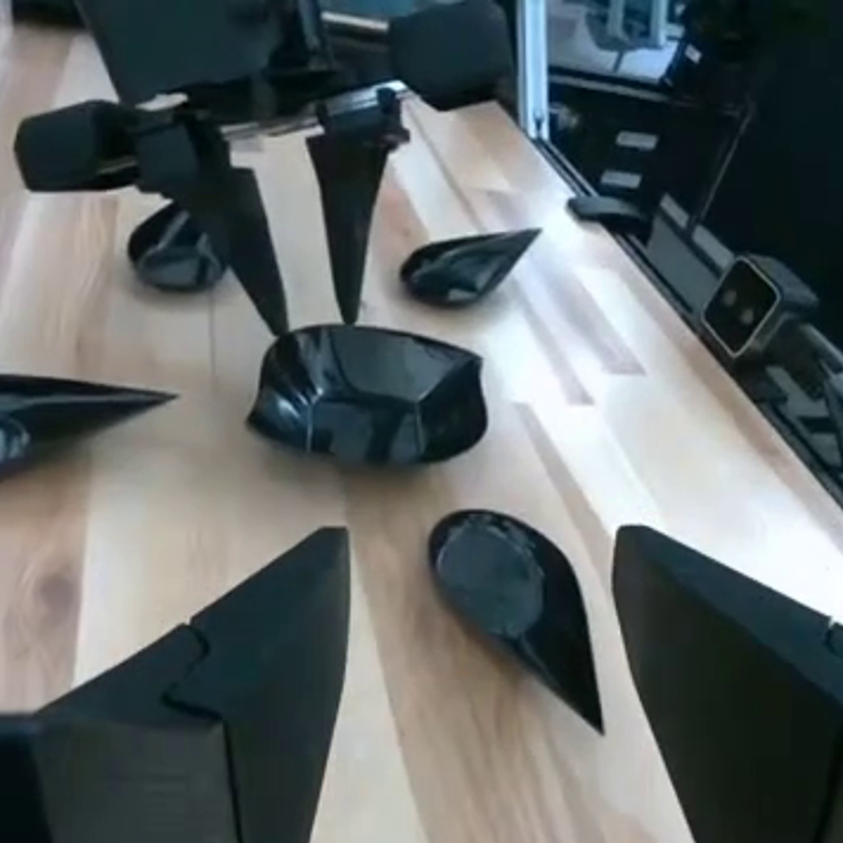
### Estimate depth: the glossy black leaf-shaped mini plate at (372, 399). (Unit: cm) Number only.
28.6

### What's the biggest dimension of the glossy black leaf-shaped mini plate at (372, 399) in cm? Number only.
8.9

